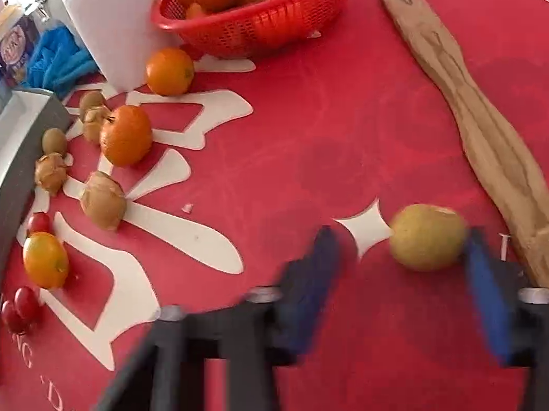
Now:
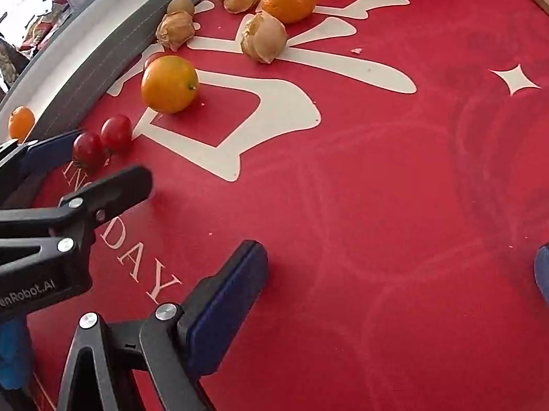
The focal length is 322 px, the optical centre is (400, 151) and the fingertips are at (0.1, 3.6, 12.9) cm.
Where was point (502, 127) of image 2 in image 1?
[339, 322]
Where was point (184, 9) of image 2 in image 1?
[52, 149]
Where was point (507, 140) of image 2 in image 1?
[343, 341]
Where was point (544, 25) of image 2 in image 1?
[422, 109]
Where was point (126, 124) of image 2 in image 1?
[31, 296]
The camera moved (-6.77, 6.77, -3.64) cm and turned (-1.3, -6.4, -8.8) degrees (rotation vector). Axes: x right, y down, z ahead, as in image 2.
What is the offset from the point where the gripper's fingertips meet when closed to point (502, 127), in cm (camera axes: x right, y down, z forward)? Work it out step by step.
Same point in image 1: (339, 322)
Lens distortion: too large to triangulate
Depth ≈ 14.9 cm
Right of the camera ≈ 4.9 cm
Down from the camera ≈ -1.2 cm
Offset = (right, down, depth) − fingertips = (4.9, -1.2, 14.9) − (0.1, 3.6, 12.9) = (4.8, -4.8, 2.0) cm
Between the fingers? no
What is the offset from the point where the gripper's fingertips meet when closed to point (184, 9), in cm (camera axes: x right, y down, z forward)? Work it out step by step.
Same point in image 1: (52, 149)
Lens distortion: too large to triangulate
Depth ≈ 19.7 cm
Right of the camera ≈ -17.4 cm
Down from the camera ≈ -11.4 cm
Offset = (right, down, depth) − fingertips = (-17.4, -11.4, 19.7) − (0.1, 3.6, 12.9) = (-17.5, -15.0, 6.8) cm
Between the fingers? no
